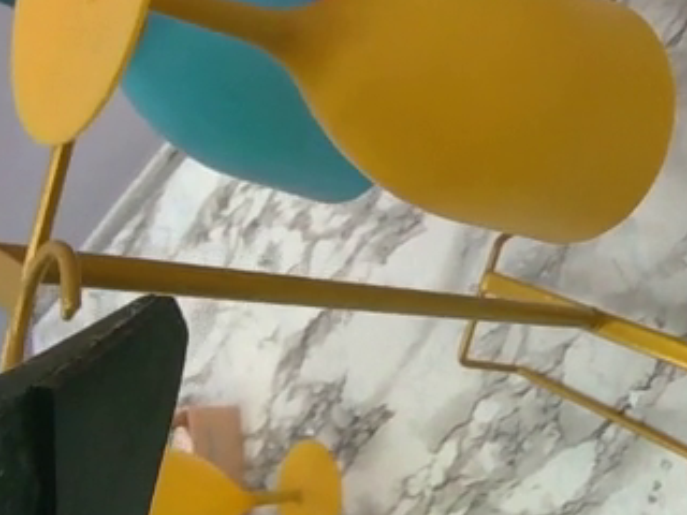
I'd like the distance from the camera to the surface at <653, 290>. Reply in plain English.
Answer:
Looks like 46.7 cm.
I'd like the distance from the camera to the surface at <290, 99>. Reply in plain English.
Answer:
Looks like 33.6 cm.
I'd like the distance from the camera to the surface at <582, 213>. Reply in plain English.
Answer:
Looks like 27.5 cm.
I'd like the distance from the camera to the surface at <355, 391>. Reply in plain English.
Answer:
Looks like 65.2 cm.
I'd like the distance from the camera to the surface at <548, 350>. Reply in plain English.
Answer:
Looks like 52.0 cm.
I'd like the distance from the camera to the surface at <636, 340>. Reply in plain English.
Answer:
Looks like 41.8 cm.
